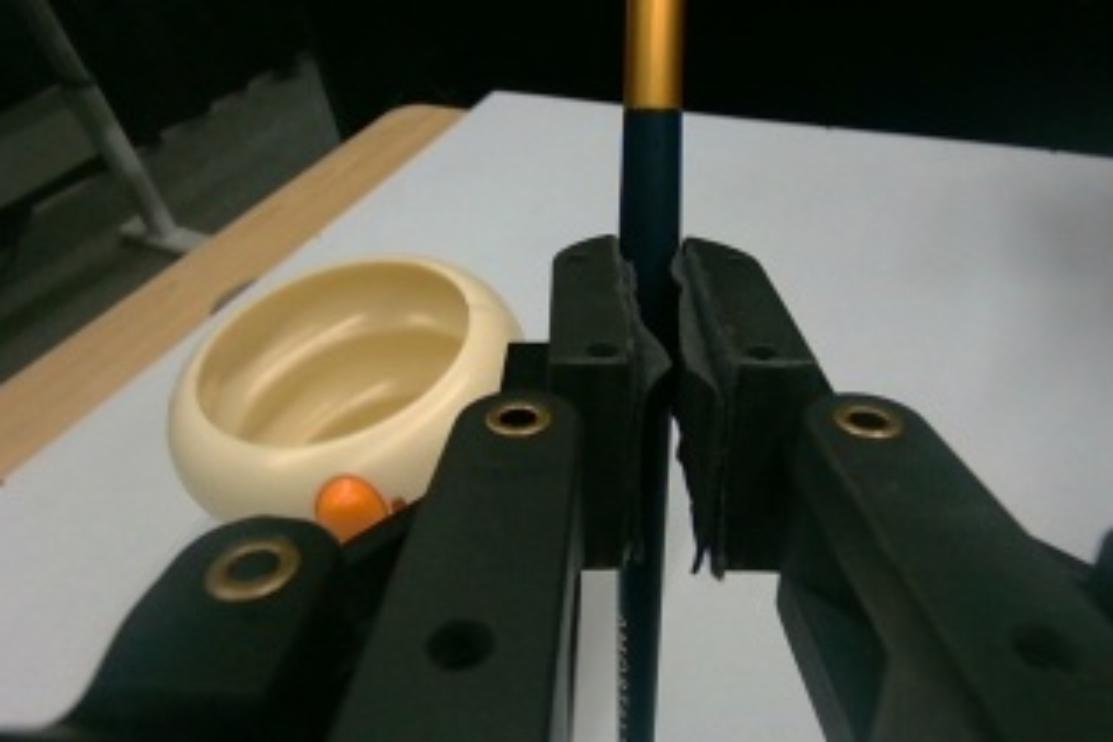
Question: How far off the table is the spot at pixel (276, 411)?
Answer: 6.3 cm.

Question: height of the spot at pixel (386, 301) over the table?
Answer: 8.5 cm.

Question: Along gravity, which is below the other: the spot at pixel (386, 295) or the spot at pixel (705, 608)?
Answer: The spot at pixel (705, 608).

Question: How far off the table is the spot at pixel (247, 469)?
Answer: 9.6 cm.

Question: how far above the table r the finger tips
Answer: 15.8 cm.

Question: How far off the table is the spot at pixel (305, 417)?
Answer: 5.4 cm.

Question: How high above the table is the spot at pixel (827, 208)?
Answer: 0.0 cm.

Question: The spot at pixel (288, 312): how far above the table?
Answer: 9.1 cm.

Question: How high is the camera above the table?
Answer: 23.4 cm.

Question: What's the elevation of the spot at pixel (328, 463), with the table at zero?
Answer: 9.7 cm.

